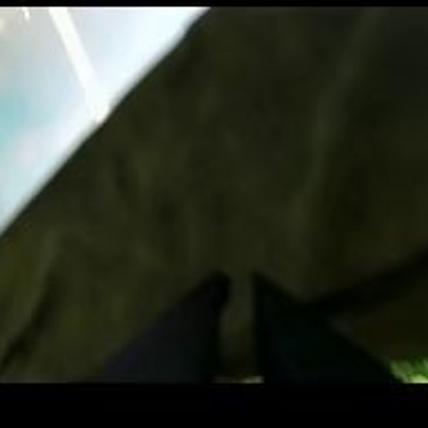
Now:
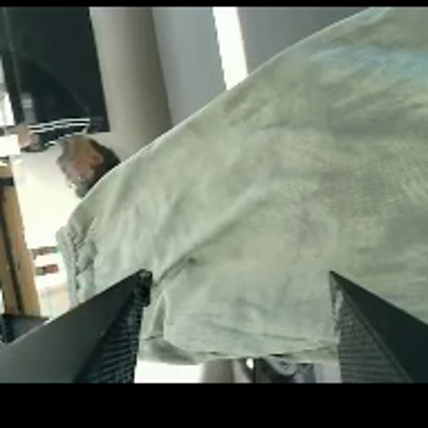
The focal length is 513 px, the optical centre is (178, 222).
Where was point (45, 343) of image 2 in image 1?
on the gripper
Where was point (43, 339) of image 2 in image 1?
on the gripper
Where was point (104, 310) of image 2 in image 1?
on the gripper
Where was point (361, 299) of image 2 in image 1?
on the gripper
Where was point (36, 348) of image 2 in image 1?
on the gripper
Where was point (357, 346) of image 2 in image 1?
on the gripper
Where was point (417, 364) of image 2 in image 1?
on the gripper
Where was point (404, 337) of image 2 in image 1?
on the gripper
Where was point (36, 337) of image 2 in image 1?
on the gripper
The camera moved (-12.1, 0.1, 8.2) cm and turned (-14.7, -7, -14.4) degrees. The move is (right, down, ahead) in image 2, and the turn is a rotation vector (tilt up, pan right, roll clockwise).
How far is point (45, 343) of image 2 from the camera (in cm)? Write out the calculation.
Same point in image 1: it moves with the camera, so can't triangulate
Depth ~ 11.4 cm
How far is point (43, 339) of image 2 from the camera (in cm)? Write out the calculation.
Same point in image 1: it moves with the camera, so can't triangulate
Depth ~ 11.7 cm
